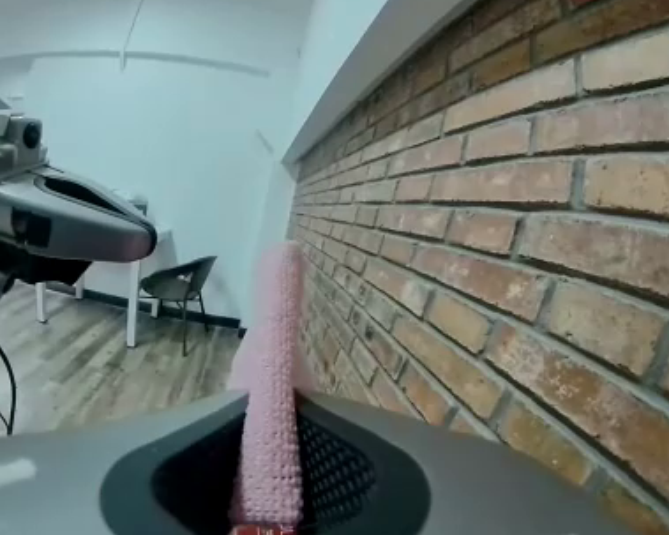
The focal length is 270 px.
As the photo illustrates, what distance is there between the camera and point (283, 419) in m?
0.078

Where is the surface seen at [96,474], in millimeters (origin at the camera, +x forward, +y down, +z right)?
(33, 44, -46)

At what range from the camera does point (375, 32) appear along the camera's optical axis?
1.391 ft

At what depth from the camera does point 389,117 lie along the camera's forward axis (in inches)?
24.67

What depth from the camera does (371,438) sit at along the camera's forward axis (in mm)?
70

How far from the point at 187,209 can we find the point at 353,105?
1.560m

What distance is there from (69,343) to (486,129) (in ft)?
7.126

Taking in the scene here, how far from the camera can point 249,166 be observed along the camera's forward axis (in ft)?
6.229

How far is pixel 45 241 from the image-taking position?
0.311ft

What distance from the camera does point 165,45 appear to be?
1.468 m

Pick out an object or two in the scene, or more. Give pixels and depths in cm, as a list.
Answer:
- cloth (278,346): 9.6 cm

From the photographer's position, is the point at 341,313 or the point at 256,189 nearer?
the point at 341,313

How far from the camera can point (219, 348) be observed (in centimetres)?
181.7

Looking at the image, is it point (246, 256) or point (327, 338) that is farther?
point (246, 256)

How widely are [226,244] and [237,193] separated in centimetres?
41.6

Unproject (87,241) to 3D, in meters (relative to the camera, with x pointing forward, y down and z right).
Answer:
(0.113, -0.015, -0.141)

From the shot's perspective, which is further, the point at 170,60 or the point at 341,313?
the point at 170,60

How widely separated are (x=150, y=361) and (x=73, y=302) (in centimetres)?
110.0
